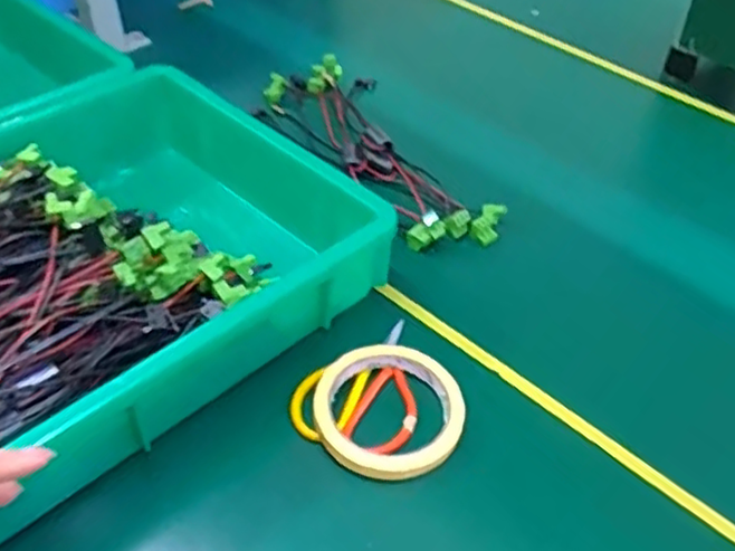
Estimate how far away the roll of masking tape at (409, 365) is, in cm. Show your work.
Edges: (311, 412), (466, 412)
Physical size ≈ 9.9 cm
Apparent size = 466 - 311 = 155 px
Focal length ≈ 750 px
Depth = focal length × physical size / apparent size = 750 × 9.9 / 155 = 47.9 cm
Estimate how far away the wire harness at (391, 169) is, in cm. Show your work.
Edges: (276, 72), (482, 245)
Physical size ≈ 24.7 cm
Apparent size = √((482 - 276)² + (245 - 72)²) = 269 px
Depth = focal length × physical size / apparent size = 750 × 24.7 / 269 = 68.9 cm
